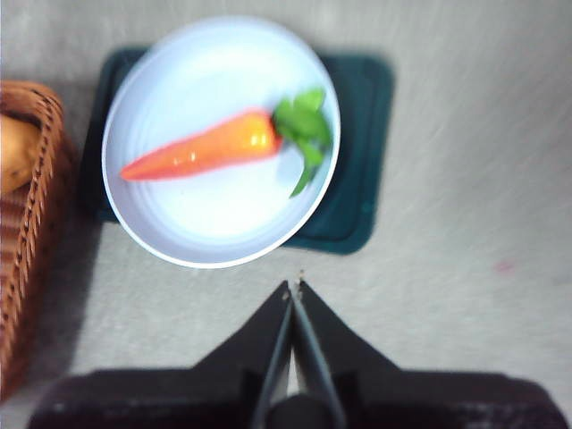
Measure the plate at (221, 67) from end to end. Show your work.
Actual span ≈ 19.6 cm
Opposite edges: (221, 18), (221, 266)
Span in the image = 266 - 18 = 248 px
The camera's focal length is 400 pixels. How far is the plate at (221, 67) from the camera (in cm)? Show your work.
Distance = focal length * actual span / span in the image = 400 * 19.6 / 248 = 31.6 cm
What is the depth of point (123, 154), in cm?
33.8
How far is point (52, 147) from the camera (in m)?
0.312
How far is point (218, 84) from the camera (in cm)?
34.0
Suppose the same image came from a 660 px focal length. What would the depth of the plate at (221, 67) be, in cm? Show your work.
Distance = focal length * actual span / span in the image = 660 * 19.6 / 248 = 52.2 cm
